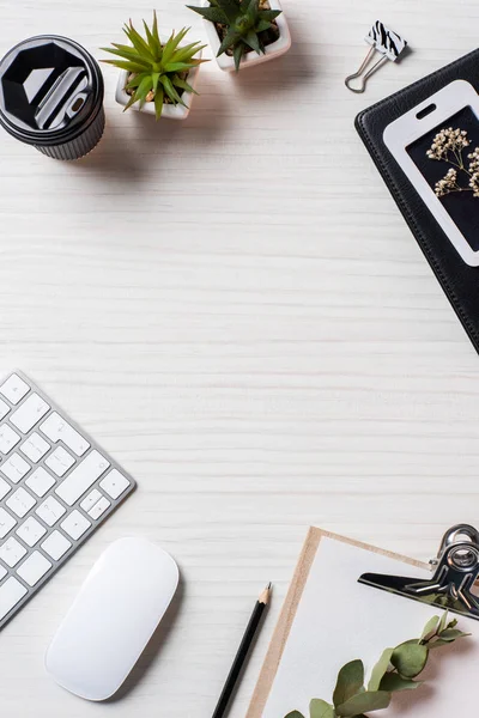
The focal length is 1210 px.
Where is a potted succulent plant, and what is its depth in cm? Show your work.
Location: (156, 71)
Opposite edges: (127, 25), (185, 117)
Size in pixels = √((185 − 127)² + (117 − 25)²) = 109 px
True size ≈ 6.9 cm
Depth = focal length × true size / size in pixels = 1210 × 6.9 / 109 = 76.6 cm
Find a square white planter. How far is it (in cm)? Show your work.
Location: (167, 107)
Opposite edges: (115, 98), (194, 89)
Size in pixels = √((194 − 115)² + (98 − 89)²) = 80 px
True size ≈ 5.2 cm
Depth = focal length × true size / size in pixels = 1210 × 5.2 / 80 = 78.7 cm
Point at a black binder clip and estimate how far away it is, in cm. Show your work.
Location: (381, 47)
Opposite edges: (351, 91), (393, 31)
Size in pixels = √((393 − 351)² + (91 − 31)²) = 73 px
True size ≈ 4.8 cm
Depth = focal length × true size / size in pixels = 1210 × 4.8 / 73 = 79.6 cm
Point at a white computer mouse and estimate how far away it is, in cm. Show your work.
Location: (113, 618)
Opposite edges: (70, 691), (155, 545)
Size in pixels = √((155 − 70)² + (691 − 545)²) = 169 px
True size ≈ 10.7 cm
Depth = focal length × true size / size in pixels = 1210 × 10.7 / 169 = 76.6 cm
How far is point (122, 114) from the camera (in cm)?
81.0
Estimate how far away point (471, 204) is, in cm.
79.1
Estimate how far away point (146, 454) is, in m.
0.794
